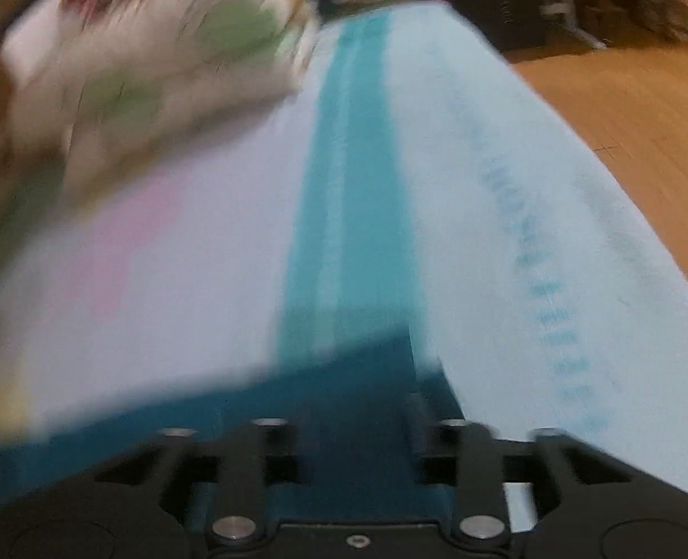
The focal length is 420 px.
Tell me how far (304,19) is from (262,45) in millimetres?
279

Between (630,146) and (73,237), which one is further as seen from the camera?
(630,146)

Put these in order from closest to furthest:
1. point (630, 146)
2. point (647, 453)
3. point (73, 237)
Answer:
1. point (647, 453)
2. point (73, 237)
3. point (630, 146)

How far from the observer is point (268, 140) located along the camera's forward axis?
580mm

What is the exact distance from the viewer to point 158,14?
52.9 cm

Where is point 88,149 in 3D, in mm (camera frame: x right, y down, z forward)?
(-506, -268, 701)

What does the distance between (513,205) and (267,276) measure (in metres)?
0.224

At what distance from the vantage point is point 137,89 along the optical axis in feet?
2.018

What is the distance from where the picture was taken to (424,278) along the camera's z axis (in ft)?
1.019

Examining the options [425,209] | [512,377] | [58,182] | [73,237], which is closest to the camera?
[512,377]

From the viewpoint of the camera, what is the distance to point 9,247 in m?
0.889

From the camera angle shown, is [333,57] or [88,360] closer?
[88,360]

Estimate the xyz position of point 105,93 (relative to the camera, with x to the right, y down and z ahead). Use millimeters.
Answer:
(-424, -339, 611)

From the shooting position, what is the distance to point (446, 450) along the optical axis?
0.287 ft

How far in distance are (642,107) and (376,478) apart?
1294 millimetres

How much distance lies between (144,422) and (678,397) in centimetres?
39.2

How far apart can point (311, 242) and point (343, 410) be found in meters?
0.177

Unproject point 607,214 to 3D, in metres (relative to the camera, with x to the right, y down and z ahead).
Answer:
(0.210, -0.057, 0.289)

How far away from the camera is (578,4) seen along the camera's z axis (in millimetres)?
1240

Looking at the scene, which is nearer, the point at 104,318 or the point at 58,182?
the point at 104,318

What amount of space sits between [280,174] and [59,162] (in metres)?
1.212

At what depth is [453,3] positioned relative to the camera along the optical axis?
3.848 feet

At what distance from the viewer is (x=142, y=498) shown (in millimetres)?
59
